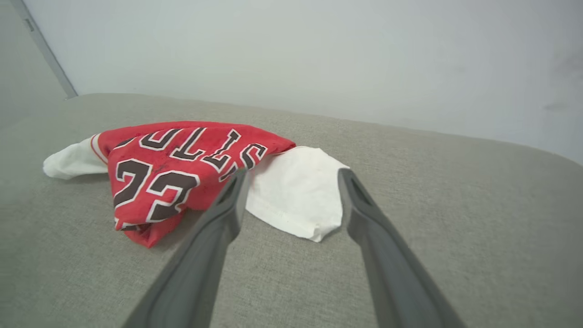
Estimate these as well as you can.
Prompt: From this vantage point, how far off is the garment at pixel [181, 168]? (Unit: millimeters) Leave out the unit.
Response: 201

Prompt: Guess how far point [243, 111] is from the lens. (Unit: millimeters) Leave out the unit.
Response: 434

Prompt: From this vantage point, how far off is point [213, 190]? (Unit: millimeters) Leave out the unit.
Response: 211

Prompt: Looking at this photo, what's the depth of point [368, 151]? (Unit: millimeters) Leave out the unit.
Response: 325

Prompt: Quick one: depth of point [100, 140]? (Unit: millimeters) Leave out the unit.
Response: 240

